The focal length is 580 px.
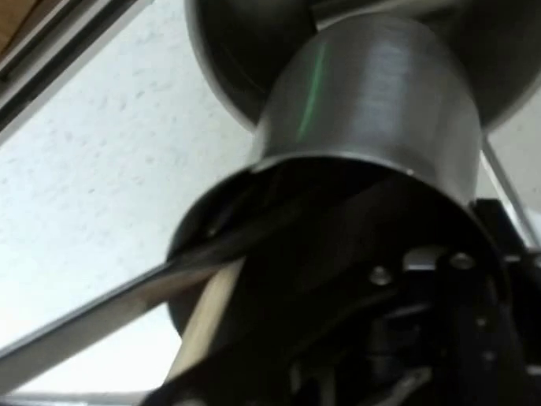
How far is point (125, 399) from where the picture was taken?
0.58 metres

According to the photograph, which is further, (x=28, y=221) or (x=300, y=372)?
(x=28, y=221)

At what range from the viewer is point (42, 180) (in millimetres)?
411

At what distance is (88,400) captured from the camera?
22.86 inches

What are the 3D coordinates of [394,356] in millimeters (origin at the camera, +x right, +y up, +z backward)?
(27, -33, -122)

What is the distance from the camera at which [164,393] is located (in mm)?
92

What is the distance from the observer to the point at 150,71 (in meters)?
0.36

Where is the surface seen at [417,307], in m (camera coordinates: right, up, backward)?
(0.031, -0.022, -0.119)

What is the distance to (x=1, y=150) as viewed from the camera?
396 millimetres

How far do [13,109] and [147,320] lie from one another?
19.6cm

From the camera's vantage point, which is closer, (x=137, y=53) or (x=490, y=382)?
(x=490, y=382)

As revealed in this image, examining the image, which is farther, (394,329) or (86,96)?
(86,96)

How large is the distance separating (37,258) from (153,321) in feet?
0.35

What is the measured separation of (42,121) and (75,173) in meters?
0.04

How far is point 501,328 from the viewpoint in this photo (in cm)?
9.3

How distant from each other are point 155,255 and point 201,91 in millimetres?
148

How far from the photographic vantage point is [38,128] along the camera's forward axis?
0.39 metres

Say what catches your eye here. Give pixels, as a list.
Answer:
- silver cup (371, 99)
